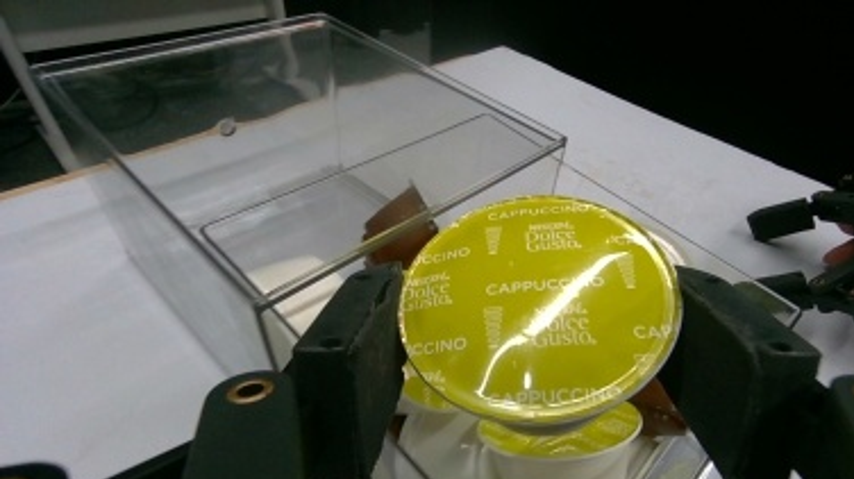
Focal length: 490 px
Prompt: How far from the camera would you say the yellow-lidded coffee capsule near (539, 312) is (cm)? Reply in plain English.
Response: Roughly 8.9 centimeters from the viewpoint.

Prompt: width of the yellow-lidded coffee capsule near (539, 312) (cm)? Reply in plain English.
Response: Looks like 5.1 centimeters.

